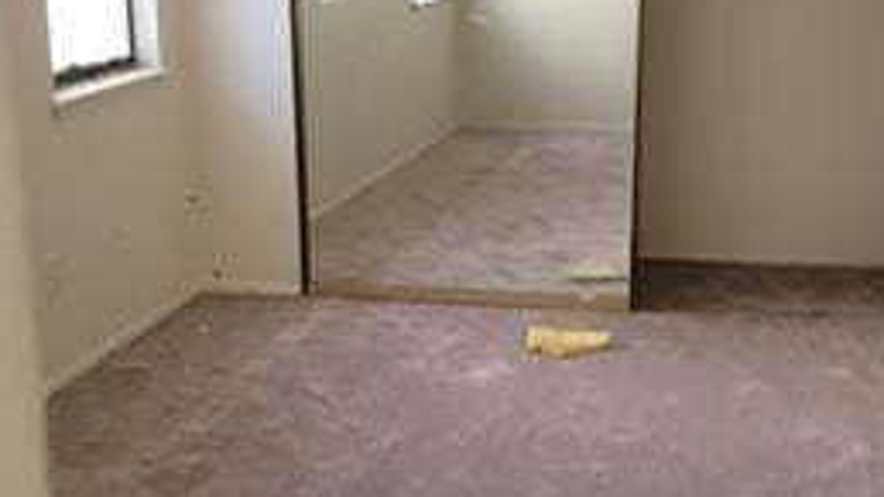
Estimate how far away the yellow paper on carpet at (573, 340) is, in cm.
468.8
